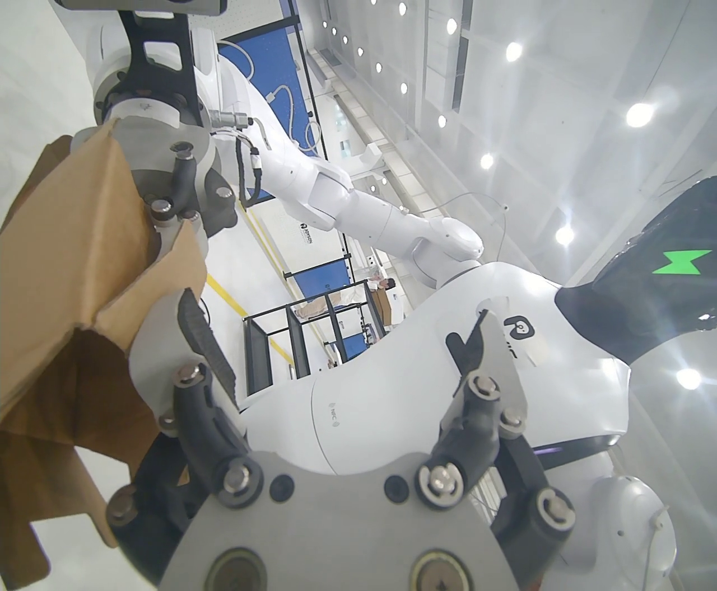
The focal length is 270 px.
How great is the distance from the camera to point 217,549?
0.05 m

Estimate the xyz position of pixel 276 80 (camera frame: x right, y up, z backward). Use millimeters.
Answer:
(-607, 2039, -2394)

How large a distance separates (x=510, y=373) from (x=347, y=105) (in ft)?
23.47

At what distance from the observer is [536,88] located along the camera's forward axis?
2.86 m

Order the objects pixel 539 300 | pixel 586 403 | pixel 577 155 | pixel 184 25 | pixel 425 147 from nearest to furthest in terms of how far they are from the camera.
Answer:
pixel 184 25 → pixel 586 403 → pixel 539 300 → pixel 577 155 → pixel 425 147

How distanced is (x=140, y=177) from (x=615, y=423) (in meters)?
0.51

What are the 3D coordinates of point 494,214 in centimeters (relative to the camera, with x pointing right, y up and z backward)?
(243.3, 137.4, -420.5)

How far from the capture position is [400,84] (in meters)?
4.88

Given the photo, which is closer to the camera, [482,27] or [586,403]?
[586,403]

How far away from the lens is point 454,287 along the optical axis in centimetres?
41.6

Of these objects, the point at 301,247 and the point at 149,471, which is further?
the point at 301,247

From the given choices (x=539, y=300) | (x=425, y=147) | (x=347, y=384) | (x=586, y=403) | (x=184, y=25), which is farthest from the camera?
(x=425, y=147)

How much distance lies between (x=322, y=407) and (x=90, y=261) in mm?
436

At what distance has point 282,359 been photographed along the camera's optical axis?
281.7 cm

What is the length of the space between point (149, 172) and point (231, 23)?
298.4 centimetres

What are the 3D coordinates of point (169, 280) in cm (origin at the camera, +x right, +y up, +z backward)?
(-6.9, 0.8, -10.5)

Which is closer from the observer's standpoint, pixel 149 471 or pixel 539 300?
pixel 149 471

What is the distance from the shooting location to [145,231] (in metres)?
0.11

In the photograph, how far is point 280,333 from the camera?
294.3 centimetres

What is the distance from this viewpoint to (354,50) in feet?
17.95

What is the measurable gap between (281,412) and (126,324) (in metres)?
0.45

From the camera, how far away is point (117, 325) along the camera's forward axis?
73 mm

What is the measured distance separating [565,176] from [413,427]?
4.01 metres
